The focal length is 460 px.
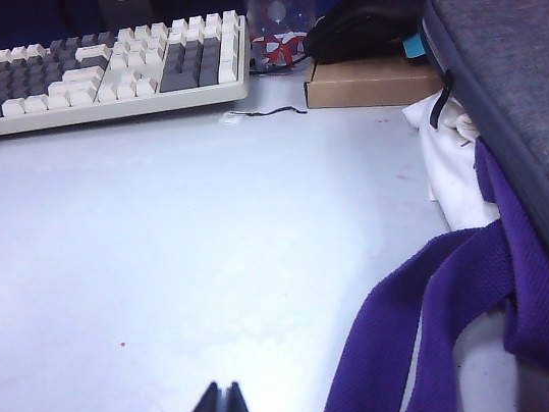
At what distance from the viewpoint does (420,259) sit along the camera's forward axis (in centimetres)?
25.3

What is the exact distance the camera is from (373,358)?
22.9 cm

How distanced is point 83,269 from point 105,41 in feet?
1.03

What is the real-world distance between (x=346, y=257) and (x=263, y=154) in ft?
0.48

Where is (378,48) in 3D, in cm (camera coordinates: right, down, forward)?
(10.2, -15.4, 45.9)

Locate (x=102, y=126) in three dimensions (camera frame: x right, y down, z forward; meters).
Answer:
(-0.182, -0.084, 0.490)

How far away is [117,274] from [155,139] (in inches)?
7.18

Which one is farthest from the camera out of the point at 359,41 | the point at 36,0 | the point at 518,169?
the point at 36,0

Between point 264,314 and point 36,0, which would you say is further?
point 36,0

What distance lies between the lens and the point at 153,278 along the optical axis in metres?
0.31

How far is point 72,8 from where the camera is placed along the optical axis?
0.61m

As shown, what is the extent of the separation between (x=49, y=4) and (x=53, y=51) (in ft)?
0.43

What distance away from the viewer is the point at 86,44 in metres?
0.53

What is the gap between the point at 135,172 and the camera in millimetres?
411

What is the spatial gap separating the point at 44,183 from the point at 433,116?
1.092ft

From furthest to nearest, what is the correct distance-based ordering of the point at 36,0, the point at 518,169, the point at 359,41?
1. the point at 36,0
2. the point at 359,41
3. the point at 518,169

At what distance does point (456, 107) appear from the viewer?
0.989ft

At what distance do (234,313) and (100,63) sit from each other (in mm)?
350

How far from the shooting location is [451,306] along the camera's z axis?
0.23 metres

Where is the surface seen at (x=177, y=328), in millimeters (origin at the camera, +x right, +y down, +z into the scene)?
(-57, 72, 272)

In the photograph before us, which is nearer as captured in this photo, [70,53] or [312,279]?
[312,279]

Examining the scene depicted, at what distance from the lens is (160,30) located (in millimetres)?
519

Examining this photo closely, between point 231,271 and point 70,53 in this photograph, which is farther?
point 70,53
